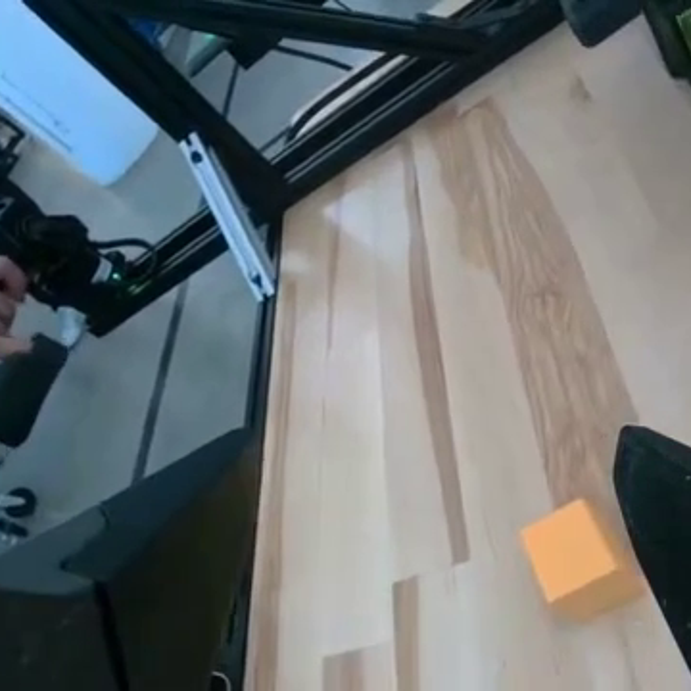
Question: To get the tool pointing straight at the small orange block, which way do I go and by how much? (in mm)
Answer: 61 to the right, then 95 down

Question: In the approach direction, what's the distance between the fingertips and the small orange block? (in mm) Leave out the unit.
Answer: 82

